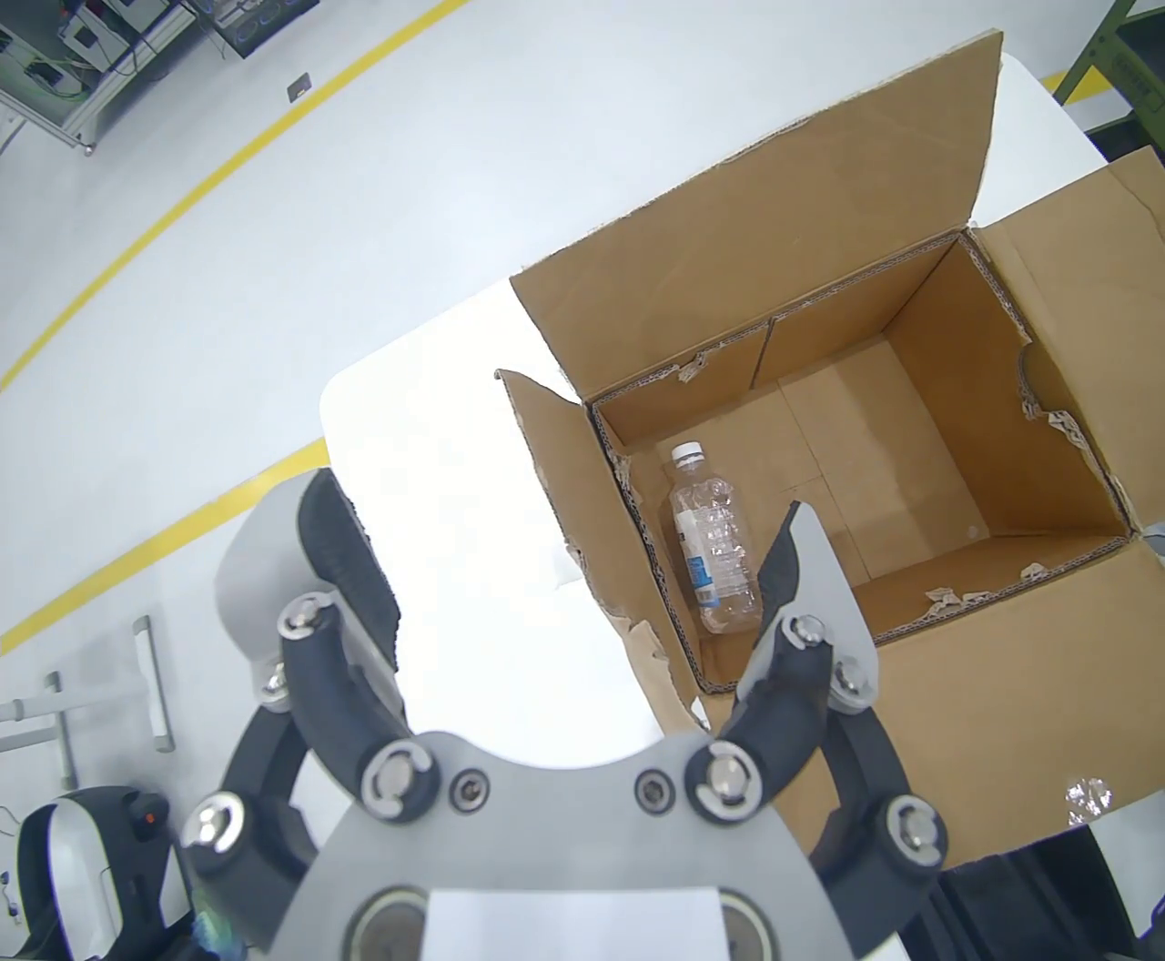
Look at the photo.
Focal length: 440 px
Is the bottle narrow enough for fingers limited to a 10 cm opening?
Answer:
yes
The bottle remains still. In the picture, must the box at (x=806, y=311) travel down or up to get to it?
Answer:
down
